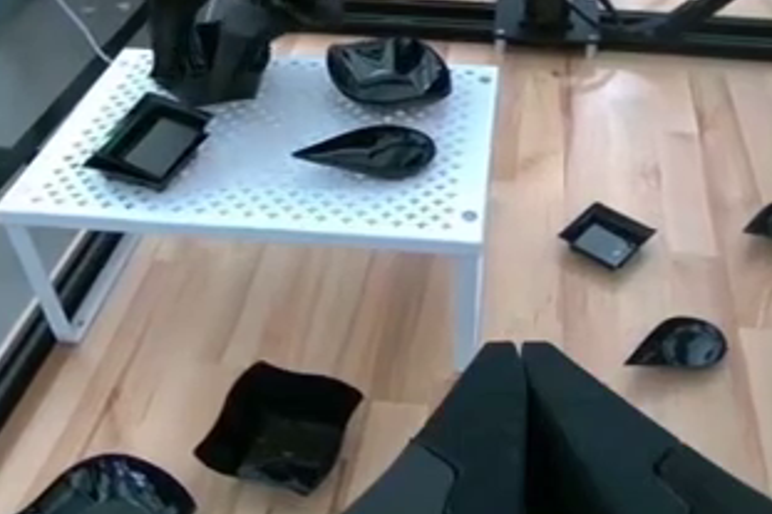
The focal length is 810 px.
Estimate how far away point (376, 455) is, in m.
0.536
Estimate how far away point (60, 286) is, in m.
0.616
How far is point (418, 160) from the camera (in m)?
0.542
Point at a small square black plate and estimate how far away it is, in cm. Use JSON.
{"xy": [606, 237], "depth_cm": 69.5}
